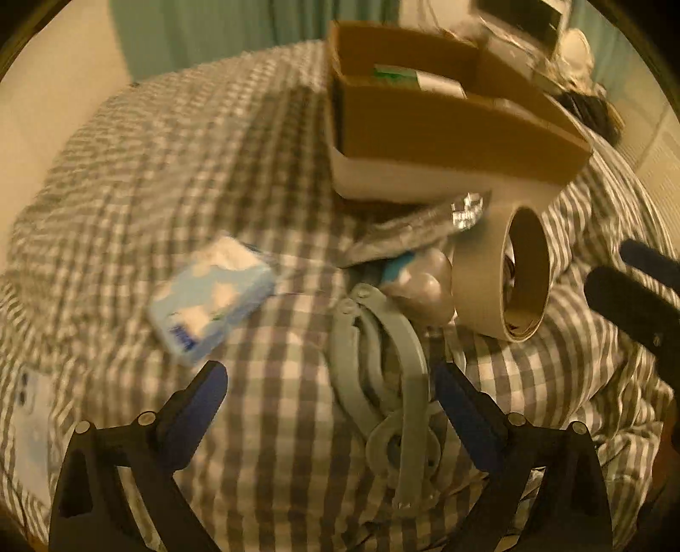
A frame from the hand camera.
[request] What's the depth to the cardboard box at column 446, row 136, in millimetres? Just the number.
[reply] 112
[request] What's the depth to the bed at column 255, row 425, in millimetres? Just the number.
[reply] 116
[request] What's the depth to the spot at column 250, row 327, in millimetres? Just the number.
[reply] 140
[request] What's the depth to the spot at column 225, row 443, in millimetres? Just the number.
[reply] 111
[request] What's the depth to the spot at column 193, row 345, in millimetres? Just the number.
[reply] 121
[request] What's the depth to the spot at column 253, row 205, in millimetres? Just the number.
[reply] 185
